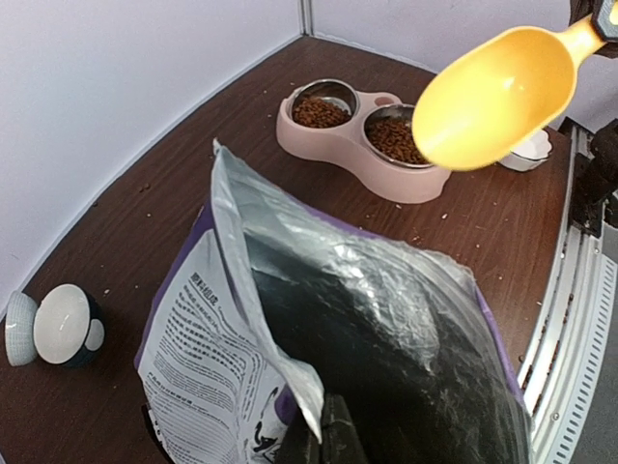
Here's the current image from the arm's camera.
Depth to the spot at pixel (545, 407), please.
Answer: 30 cm
What depth does the camera see the spot at pixel (319, 450) at?
Answer: 7 cm
What depth does the camera see the spot at pixel (532, 240) at?
Answer: 41 cm
